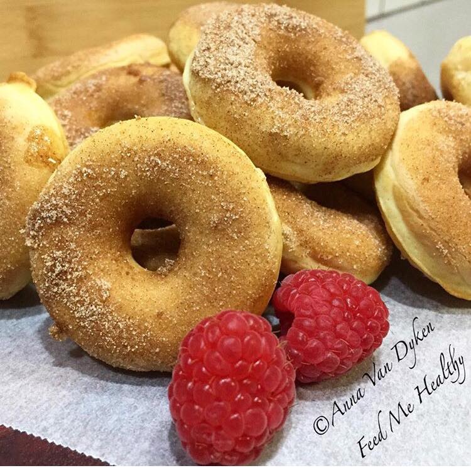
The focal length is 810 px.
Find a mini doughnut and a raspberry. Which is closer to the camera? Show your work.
Mini doughnut: at (111, 219), depth ≈ 19.5 cm
Raspberry: at (230, 388), depth ≈ 16.5 cm
Compare the depths: 16.5 < 19.5
Closer: raspberry
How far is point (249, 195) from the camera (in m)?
0.191
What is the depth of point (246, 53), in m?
0.212
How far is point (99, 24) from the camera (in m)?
0.288
